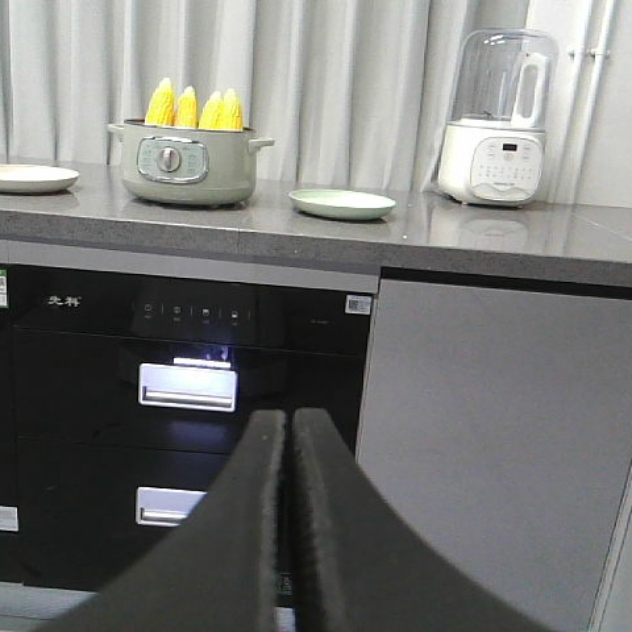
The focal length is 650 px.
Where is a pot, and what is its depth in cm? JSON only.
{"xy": [182, 165], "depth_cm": 116.0}
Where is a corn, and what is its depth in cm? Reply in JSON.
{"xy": [162, 104], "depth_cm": 126.1}
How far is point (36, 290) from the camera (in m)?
1.063
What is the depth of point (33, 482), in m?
1.172
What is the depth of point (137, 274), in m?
1.065
